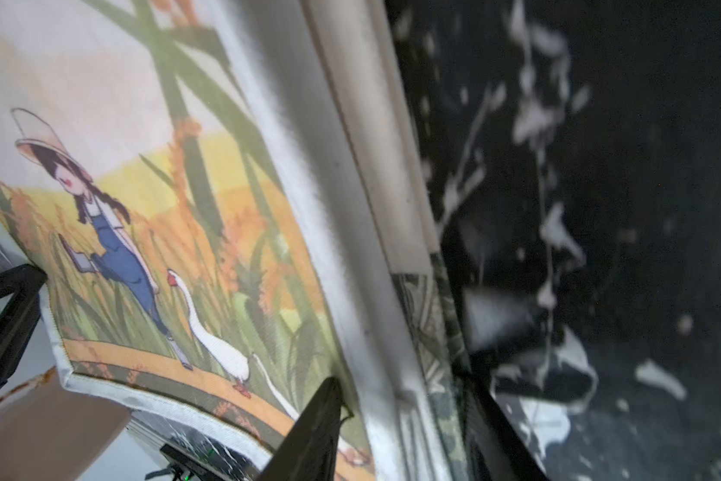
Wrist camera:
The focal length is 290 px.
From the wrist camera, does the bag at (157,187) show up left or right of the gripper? Left
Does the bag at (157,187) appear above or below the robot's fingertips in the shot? Above
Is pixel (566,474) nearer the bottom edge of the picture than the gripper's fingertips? Yes
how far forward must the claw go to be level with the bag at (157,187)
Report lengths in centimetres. 3.4 centimetres
